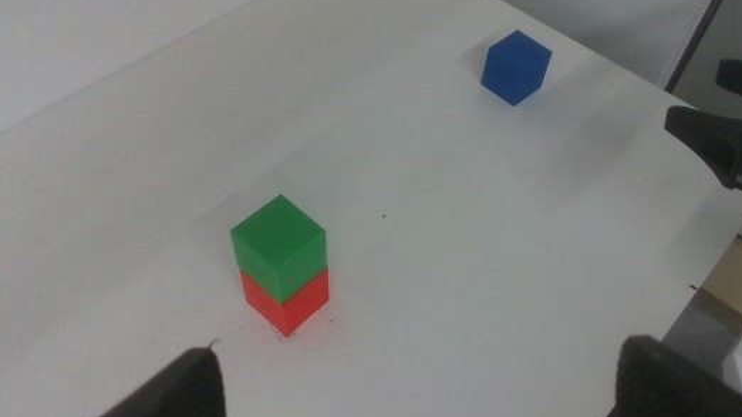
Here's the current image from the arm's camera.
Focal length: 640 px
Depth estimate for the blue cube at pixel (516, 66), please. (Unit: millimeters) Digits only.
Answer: 673
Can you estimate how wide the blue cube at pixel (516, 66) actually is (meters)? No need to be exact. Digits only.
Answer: 0.07
